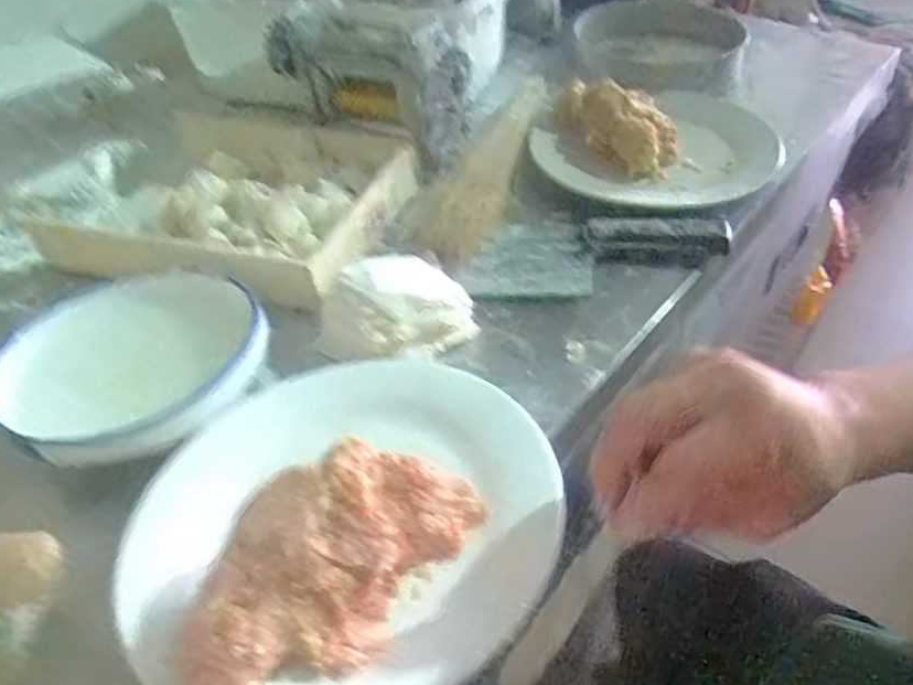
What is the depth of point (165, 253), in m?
0.580
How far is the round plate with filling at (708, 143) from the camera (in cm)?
67.3
